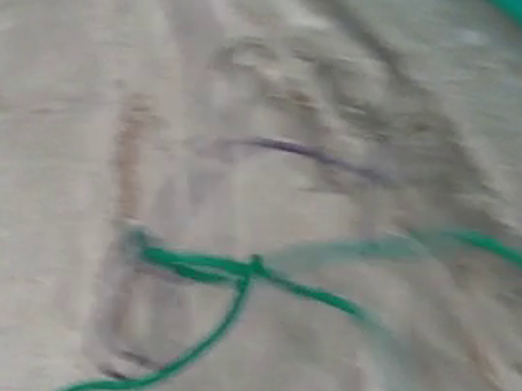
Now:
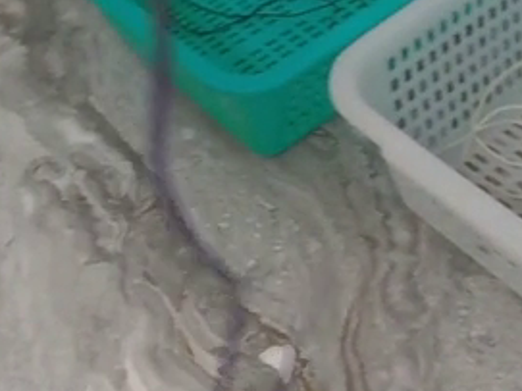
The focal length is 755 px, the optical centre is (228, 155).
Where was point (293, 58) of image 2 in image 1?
out of view
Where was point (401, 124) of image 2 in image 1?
out of view
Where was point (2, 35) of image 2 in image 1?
out of view
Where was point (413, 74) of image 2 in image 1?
out of view
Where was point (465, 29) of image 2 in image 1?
out of view
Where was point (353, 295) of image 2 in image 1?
out of view
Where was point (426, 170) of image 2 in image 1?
out of view
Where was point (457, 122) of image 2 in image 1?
out of view
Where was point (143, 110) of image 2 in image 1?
out of view
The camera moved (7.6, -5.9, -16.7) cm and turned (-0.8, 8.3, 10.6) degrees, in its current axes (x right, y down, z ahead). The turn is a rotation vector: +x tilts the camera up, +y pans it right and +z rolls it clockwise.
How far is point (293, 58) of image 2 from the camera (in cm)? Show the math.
Match in image 1: out of view, so can't triangulate
Depth by eye ≈ 40.0 cm
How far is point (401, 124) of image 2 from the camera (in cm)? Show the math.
Match in image 1: out of view, so can't triangulate
Depth by eye ≈ 43.3 cm
